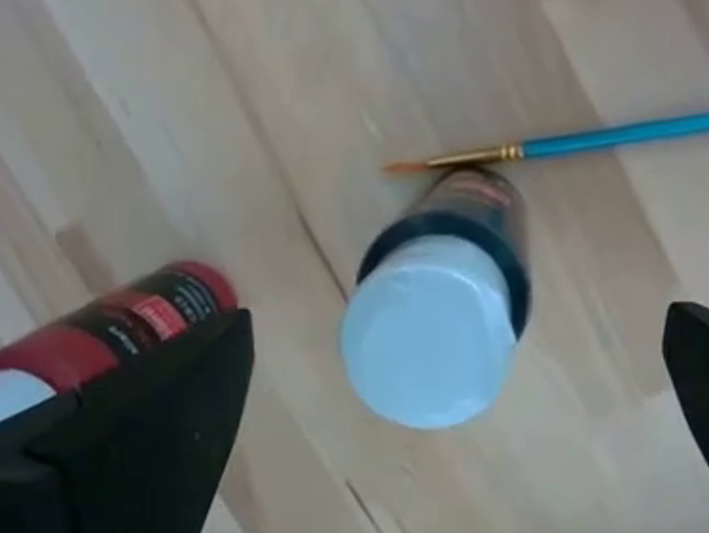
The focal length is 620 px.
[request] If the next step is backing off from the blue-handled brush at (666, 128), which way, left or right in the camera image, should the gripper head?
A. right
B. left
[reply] B
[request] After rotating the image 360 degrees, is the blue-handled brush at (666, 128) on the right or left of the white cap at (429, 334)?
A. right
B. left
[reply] A
